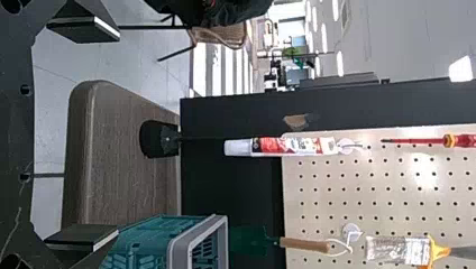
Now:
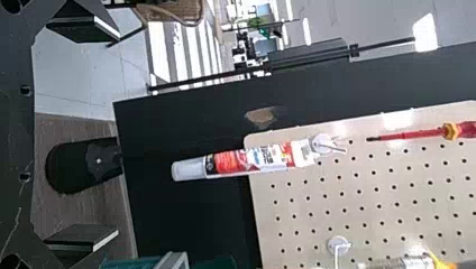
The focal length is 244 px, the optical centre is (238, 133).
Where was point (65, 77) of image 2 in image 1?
[122, 82]
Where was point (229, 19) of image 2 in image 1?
[265, 47]
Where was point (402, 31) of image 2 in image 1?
[437, 71]
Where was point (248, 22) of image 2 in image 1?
[283, 52]
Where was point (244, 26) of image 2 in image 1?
[278, 54]
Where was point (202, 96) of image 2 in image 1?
[250, 101]
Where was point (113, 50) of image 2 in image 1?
[162, 64]
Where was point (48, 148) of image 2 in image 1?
[142, 120]
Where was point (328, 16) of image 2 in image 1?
[362, 51]
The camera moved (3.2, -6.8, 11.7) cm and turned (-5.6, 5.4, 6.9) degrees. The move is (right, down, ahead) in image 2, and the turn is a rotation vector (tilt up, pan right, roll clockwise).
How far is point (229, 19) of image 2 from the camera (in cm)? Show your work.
In image 1: (265, 47)
Lens distortion: small
Corrected for the turn = (265, 47) rotated by (5.6, -5.4, -6.9) degrees = (230, 18)
Parallax in x = 230 - 229 = 1 px, too small to triangulate
Depth by eye ~ 574.1 cm
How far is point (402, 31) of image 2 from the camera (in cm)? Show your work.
In image 1: (437, 71)
Lens distortion: small
Corrected for the turn = (437, 71) rotated by (5.6, -5.4, -6.9) degrees = (397, 28)
Parallax in x = 397 - 402 = -5 px, too small to triangulate
Depth by eye ~ 277.1 cm
